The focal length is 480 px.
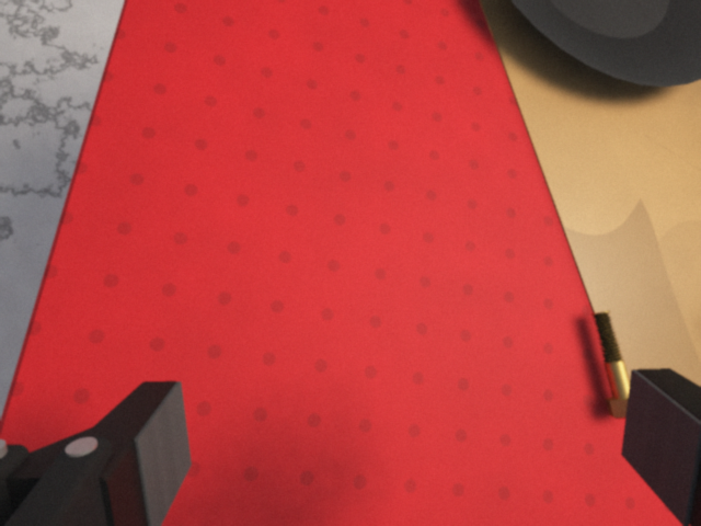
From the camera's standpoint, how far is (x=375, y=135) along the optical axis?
0.20 m

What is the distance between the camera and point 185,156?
18.1 centimetres

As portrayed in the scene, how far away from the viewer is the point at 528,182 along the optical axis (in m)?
0.22

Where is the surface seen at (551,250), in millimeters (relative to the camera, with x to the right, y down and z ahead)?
(90, -6, 213)

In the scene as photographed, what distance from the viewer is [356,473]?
170 millimetres

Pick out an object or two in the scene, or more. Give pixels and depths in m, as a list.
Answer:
- bolt [612, 366]: 0.196 m

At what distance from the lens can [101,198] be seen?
0.17 metres

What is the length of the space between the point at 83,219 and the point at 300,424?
10.4 centimetres

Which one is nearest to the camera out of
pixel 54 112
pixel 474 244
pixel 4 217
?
pixel 474 244

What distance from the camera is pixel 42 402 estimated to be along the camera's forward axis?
0.494ft

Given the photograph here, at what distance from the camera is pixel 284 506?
0.16 metres

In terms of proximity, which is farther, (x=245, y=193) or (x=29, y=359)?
(x=245, y=193)

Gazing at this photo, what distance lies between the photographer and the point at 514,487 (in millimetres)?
183

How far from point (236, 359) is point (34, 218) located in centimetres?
88.1

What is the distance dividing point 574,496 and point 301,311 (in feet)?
0.43

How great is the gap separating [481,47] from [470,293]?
12.2 cm

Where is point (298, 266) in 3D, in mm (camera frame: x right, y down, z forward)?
(-20, 1, 182)

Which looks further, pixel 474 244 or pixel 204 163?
pixel 474 244
